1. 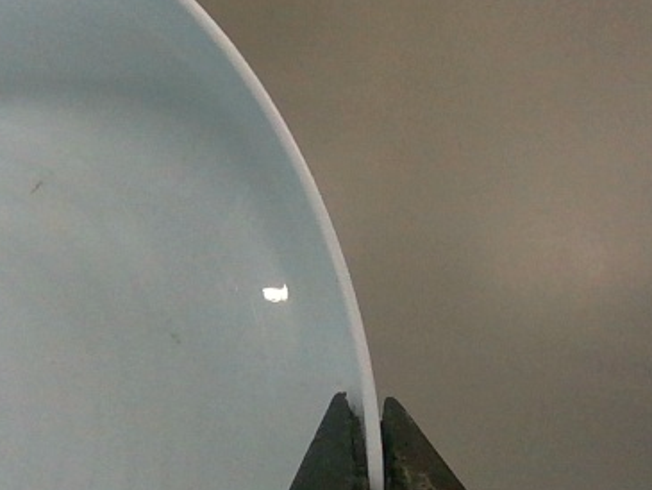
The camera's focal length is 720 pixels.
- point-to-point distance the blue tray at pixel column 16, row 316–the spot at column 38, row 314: 0.5cm
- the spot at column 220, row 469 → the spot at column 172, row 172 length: 4.8cm
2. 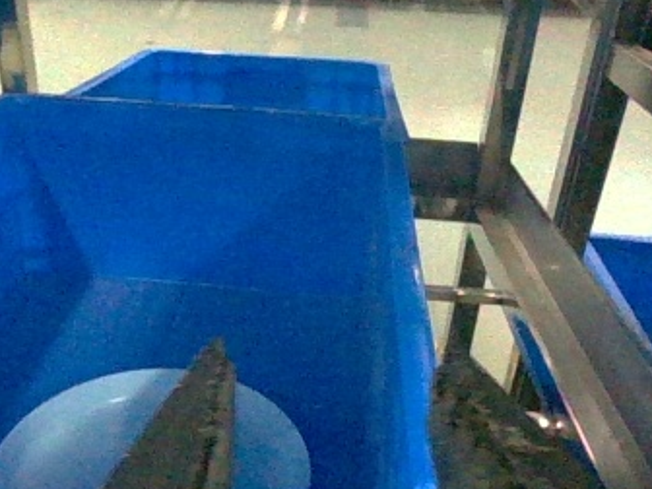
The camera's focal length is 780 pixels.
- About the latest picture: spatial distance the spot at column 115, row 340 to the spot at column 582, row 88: 63.8cm
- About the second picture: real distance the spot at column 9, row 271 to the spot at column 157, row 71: 47.6cm
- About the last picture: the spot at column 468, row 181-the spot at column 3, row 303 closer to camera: The spot at column 3, row 303
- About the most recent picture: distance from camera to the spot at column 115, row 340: 60.5cm
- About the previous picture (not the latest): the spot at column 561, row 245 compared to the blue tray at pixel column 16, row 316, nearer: The blue tray at pixel column 16, row 316
